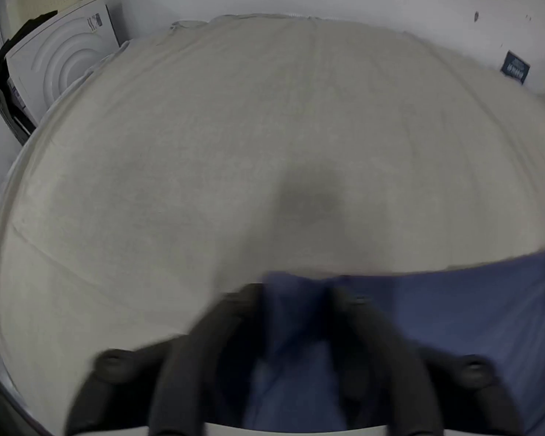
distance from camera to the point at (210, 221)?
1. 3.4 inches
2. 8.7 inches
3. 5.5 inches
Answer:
3
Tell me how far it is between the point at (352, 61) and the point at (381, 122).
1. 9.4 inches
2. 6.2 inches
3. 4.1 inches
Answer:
2
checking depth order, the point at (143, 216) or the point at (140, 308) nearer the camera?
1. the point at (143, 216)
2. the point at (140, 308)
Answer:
2
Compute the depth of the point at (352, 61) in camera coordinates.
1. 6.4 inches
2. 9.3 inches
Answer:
2
